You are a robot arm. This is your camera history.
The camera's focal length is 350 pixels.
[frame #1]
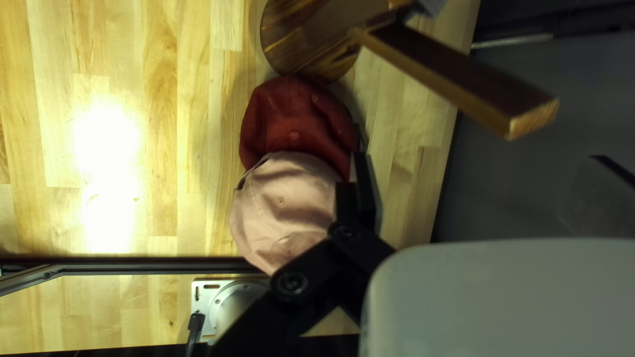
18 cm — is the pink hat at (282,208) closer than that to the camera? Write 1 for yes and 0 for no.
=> 0
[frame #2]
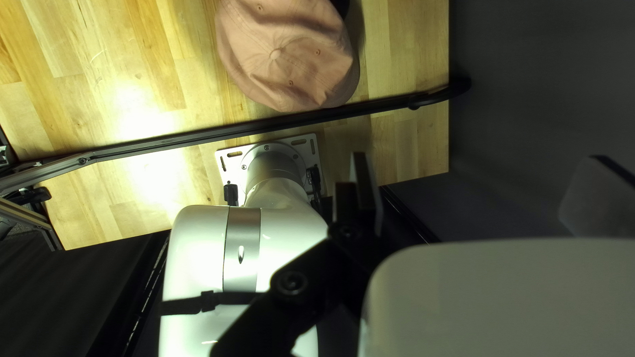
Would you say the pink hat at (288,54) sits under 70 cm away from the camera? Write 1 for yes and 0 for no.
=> 1
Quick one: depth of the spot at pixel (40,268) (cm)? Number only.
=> 133.6
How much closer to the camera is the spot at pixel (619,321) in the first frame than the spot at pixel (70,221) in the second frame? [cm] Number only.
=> 58.8
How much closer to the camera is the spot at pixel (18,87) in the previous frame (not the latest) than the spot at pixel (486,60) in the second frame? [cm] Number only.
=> 7.6
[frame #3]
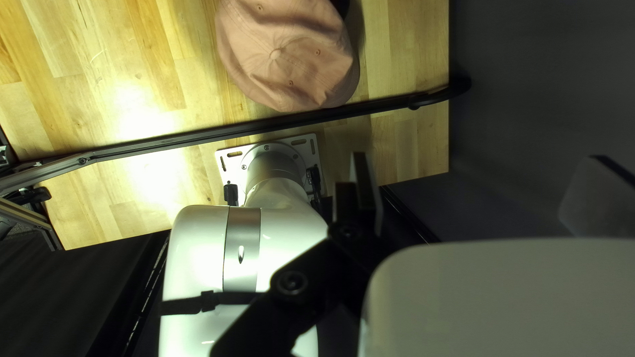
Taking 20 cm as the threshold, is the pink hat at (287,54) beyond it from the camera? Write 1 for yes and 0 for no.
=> 1
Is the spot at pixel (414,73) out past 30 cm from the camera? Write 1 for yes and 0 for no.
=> 1
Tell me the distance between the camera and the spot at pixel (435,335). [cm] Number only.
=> 6.1
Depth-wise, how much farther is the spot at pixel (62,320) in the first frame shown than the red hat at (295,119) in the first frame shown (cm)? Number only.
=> 13.8
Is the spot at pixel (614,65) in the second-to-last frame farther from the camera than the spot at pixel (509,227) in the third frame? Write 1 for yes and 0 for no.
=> 0
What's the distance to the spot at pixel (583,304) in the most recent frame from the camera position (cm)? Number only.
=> 6.3
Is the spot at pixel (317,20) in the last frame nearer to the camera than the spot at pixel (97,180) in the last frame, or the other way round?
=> spot at pixel (317,20) in the last frame
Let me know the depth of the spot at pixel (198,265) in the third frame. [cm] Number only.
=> 35.5
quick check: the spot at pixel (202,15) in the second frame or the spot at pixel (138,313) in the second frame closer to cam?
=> spot at pixel (202,15) in the second frame
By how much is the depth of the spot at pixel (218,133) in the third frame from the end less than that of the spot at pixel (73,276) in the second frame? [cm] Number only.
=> 64.0
